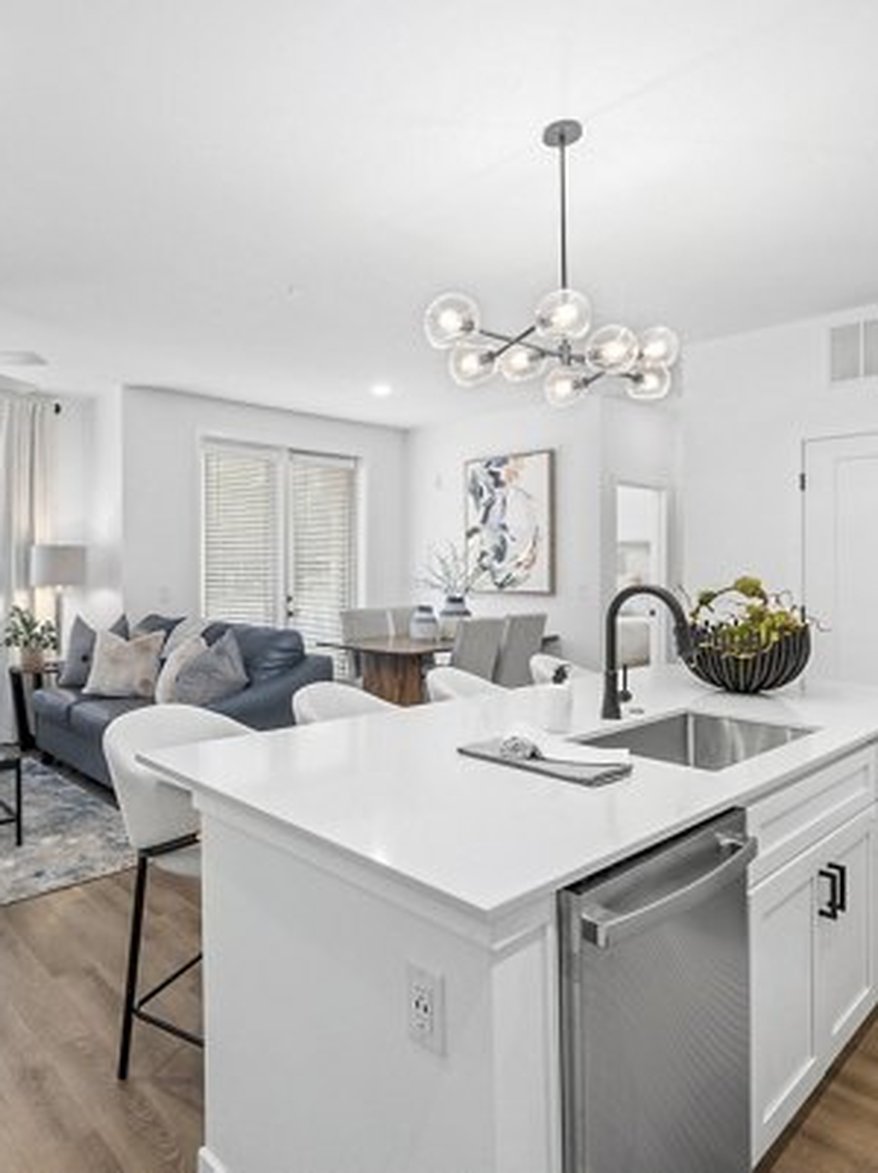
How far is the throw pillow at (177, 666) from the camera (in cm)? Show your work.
Endpoints: (201, 635), (155, 702)
True size ≈ 44.9 cm
Apparent size = √((201 − 155)² + (702 − 635)²) = 81 px
Focal length ≈ 810 px
Depth = focal length × true size ÷ apparent size = 810 × 44.9 ÷ 81 = 449.0 cm
